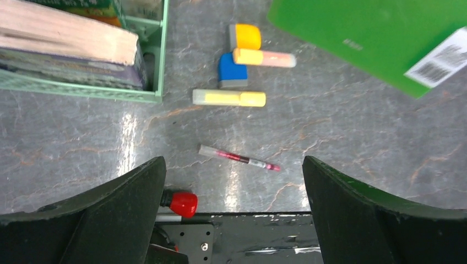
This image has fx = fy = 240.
Question: Any idea how wide the blue eraser at (232, 71) is (cm)? A rough figure will do. Answer in a sentence.
Answer: I'd put it at 4 centimeters.

Question: distance from camera to the red pen at (208, 151) (cm)? A rough figure will do. Answer in a sentence.
Answer: It's 37 centimeters away.

Question: How far from the camera would you say the blue eraser at (232, 71) is (cm)? A rough figure will do. Tell me briefly.
Answer: 36 centimeters from the camera.

